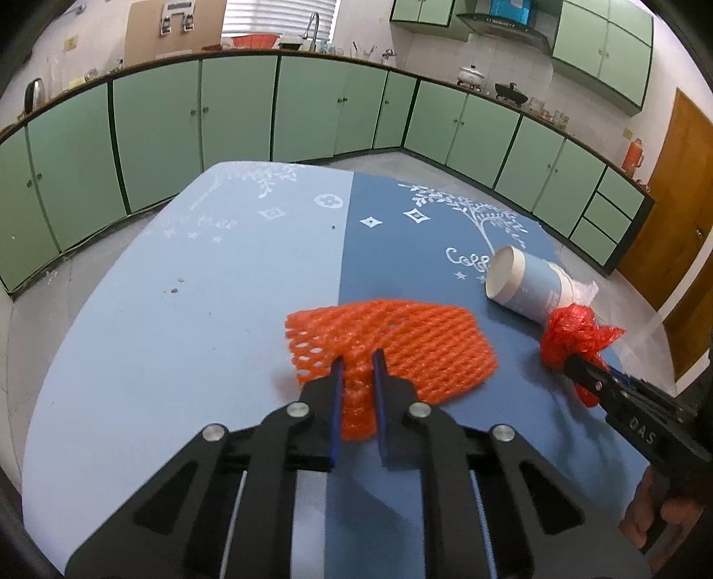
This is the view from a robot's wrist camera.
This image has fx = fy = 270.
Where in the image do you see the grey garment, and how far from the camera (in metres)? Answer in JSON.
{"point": null, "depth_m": null}

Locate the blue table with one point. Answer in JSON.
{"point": [201, 312]}

